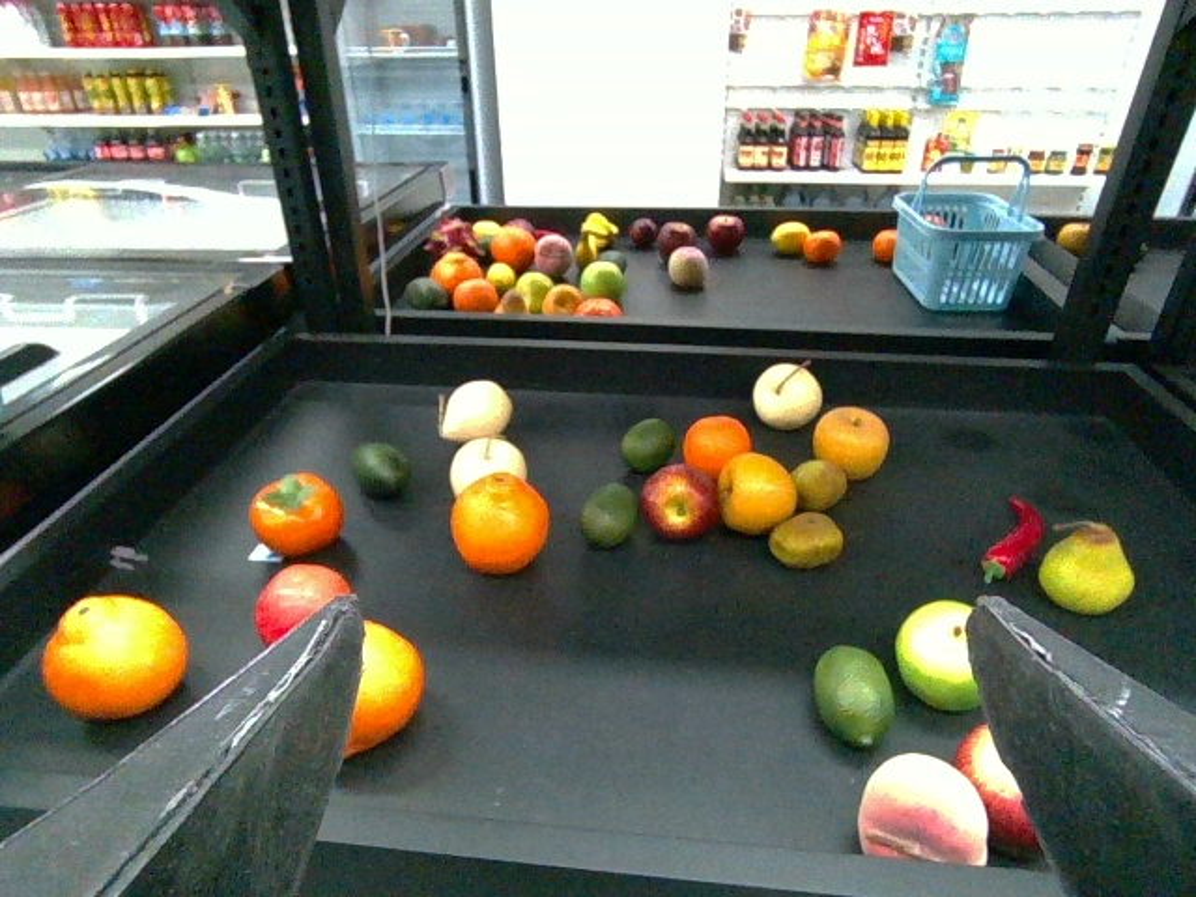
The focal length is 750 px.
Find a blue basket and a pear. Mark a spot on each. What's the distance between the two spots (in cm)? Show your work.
Blue basket: pixel (967, 249), depth ~ 135.3 cm
Pear: pixel (1088, 569), depth ~ 64.4 cm
Offset in the image plane ~ 53.9 cm
Depth offset = 135.3 - 64.4 = 70.9 cm
Total distance = sqrt(offset in the image plane**2 + depth offset**2) = sqrt(53.9**2 + 70.9**2) = 89.1 cm
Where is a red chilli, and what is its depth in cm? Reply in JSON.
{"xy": [1015, 537], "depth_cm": 72.7}
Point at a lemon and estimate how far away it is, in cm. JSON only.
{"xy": [791, 238], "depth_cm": 173.9}
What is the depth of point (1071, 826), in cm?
8.2
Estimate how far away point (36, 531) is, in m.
0.66
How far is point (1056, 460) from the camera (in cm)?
90.5
